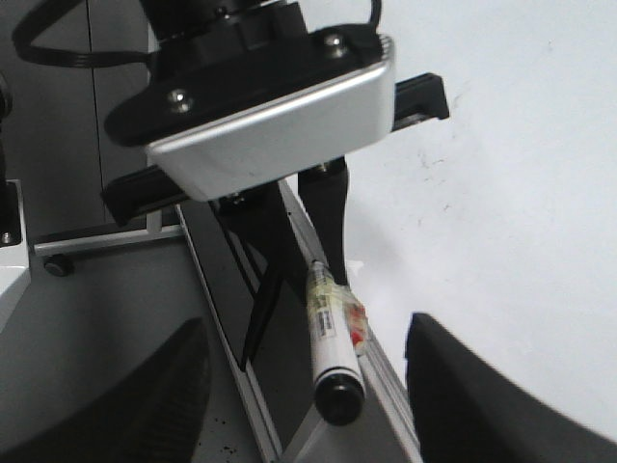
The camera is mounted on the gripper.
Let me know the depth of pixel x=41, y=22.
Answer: 180mm
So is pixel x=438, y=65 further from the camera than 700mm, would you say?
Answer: no
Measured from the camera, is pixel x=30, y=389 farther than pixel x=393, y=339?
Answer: yes
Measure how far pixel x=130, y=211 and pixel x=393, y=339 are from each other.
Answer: 184mm
